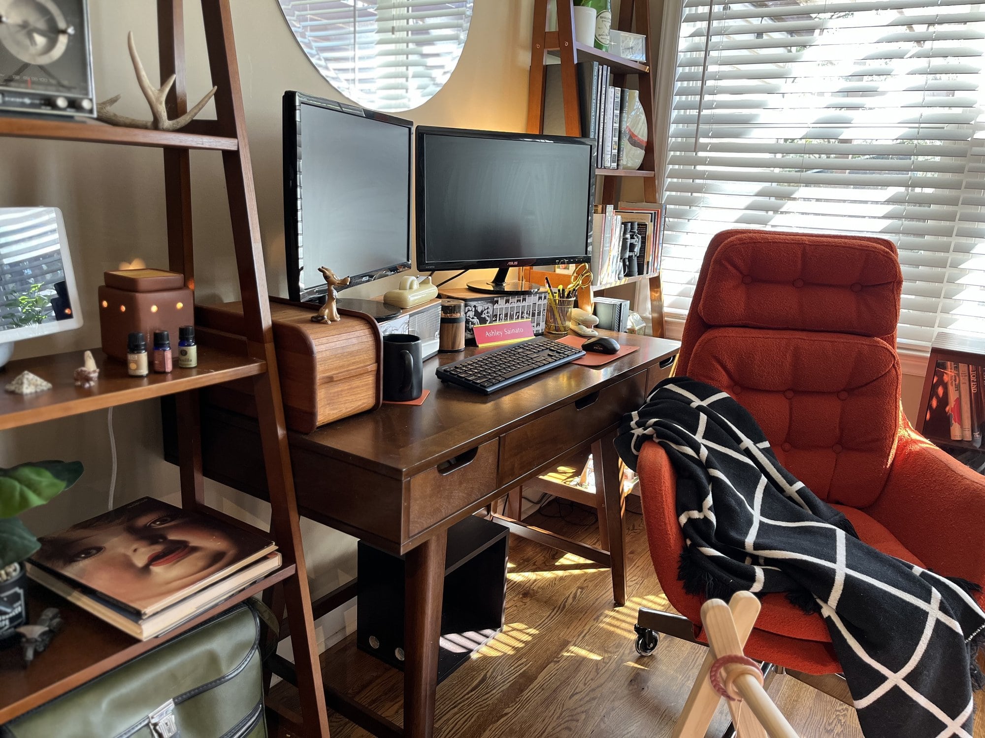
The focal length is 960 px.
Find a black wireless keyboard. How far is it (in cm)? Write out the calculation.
Location: (508, 365)
Opposite edges: (439, 379), (583, 351)
Size in the image = sqrt((583 - 439)^2 + (379 - 351)^2) = 147 px
Real size ≈ 29.3 cm
Distance from the camera = focal length * real size / size in the image = 960 * 29.3 / 147 = 191.3 cm
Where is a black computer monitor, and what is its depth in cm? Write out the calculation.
Location: (344, 197)
Opposite edges: (339, 102), (352, 309)
Size in the image = sqrt((352 - 339)^2 + (309 - 102)^2) = 207 px
Real size ≈ 37.9 cm
Distance from the camera = focal length * real size / size in the image = 960 * 37.9 / 207 = 175.8 cm
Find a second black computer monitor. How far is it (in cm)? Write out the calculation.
Location: (502, 202)
Opposite edges: (417, 200), (593, 202)
Size in the image = sqrt((593 - 417)^2 + (202 - 200)^2) = 176 px
Real size ≈ 40.3 cm
Distance from the camera = focal length * real size / size in the image = 960 * 40.3 / 176 = 219.8 cm
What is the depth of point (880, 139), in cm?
268.3
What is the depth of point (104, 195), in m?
1.64
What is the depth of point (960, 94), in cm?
257.4
